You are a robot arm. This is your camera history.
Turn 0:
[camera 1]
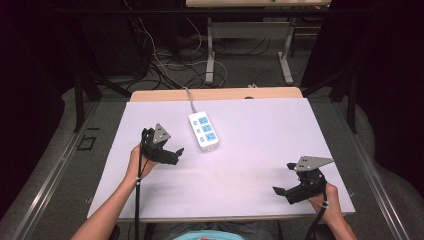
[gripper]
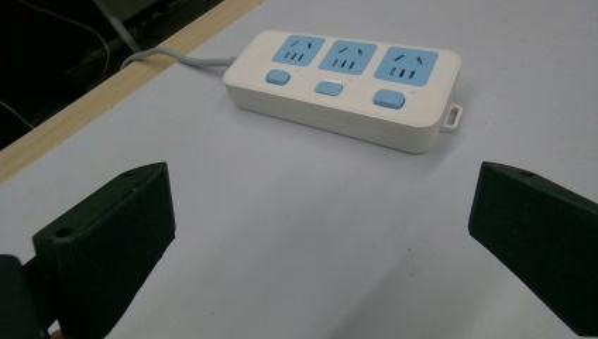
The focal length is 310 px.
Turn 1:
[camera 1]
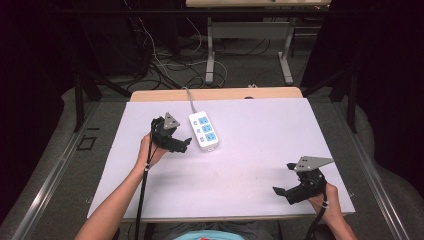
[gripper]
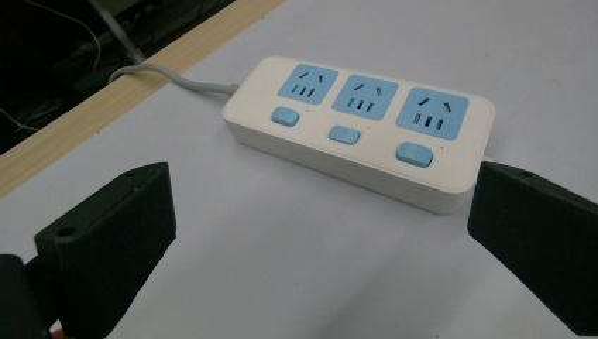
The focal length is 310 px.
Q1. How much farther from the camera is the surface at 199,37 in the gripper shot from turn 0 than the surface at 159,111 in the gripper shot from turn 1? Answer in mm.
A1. 109 mm.

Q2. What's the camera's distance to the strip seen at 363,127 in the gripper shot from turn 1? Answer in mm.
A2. 186 mm.

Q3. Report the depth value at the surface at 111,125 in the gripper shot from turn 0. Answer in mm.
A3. 292 mm.

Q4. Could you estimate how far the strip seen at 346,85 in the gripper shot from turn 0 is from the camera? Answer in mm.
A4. 209 mm.

